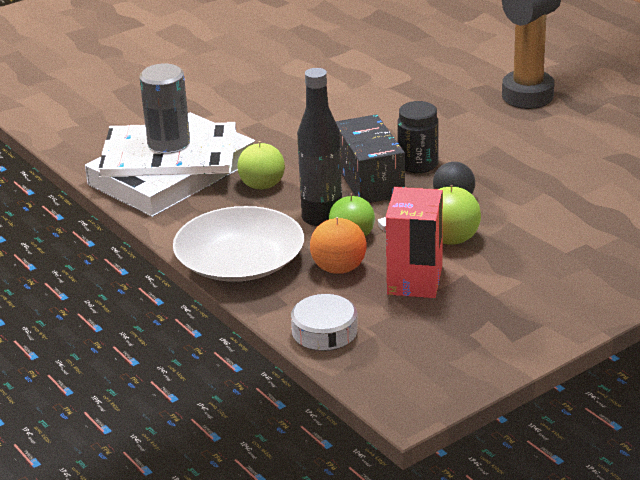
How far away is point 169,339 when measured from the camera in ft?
11.16

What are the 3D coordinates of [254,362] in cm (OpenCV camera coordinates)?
(-14.7, 27.6, 331.5)

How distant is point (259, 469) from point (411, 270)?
117.7cm

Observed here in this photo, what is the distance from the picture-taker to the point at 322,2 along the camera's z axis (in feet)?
9.18

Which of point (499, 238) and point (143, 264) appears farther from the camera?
point (143, 264)

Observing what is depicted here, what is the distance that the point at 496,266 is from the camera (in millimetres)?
2018

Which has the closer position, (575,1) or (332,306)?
(332,306)

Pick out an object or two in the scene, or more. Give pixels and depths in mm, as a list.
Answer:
- jar [419,136]: 2199 mm

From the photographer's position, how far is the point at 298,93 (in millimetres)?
2482

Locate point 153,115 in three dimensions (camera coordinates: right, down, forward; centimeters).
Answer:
(-24.7, -18.5, 218.8)

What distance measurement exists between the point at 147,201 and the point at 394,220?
0.43 m

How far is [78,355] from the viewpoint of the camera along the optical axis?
11.034 ft

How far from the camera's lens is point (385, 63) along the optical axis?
2565 mm

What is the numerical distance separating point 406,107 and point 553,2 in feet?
1.04

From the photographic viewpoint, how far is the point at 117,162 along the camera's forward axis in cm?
220.7

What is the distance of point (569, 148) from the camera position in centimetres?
228.7

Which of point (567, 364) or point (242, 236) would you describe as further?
point (242, 236)

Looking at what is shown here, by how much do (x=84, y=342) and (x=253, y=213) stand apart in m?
1.40
